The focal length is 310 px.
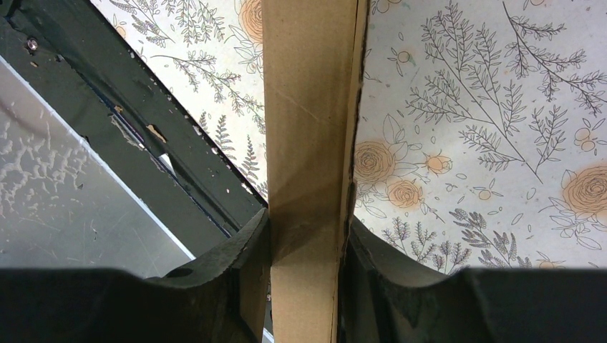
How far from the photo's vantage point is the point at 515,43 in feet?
0.691

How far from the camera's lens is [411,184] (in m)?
0.268

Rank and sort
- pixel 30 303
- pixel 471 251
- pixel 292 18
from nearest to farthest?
pixel 30 303 < pixel 292 18 < pixel 471 251

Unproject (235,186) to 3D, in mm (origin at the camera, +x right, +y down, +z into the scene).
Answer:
(-72, 12, 313)

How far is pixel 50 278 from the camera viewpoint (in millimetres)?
33

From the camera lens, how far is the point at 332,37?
94mm

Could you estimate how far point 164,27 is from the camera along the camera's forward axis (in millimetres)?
265

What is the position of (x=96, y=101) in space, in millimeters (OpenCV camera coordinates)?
(-211, -74, 308)

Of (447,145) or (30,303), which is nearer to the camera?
(30,303)

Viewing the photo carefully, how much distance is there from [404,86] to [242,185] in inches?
6.92

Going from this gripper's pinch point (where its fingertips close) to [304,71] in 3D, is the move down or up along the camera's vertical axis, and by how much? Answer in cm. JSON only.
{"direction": "up", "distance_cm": 5.2}

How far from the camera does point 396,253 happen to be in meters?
0.087

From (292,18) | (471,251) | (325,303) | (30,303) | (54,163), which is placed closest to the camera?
(30,303)

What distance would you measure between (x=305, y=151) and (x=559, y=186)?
0.779ft

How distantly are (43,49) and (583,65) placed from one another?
0.454 m

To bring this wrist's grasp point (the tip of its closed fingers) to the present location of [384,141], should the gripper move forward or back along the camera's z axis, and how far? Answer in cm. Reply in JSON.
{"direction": "forward", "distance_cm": 11.0}

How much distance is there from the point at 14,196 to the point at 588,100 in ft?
1.999

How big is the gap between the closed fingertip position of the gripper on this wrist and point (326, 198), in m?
0.035

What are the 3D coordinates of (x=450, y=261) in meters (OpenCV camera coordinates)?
(0.135, 0.082, 0.289)

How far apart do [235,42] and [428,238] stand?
0.242 metres

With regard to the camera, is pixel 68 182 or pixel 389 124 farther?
pixel 68 182

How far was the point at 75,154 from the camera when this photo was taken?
1.128 ft

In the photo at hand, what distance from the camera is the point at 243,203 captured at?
31.8cm

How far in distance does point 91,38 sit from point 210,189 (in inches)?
6.99

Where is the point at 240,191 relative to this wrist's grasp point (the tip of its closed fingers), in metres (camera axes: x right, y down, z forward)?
(-0.066, -0.001, 0.164)

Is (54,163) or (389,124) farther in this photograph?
(54,163)

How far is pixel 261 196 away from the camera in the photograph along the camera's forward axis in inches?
12.24
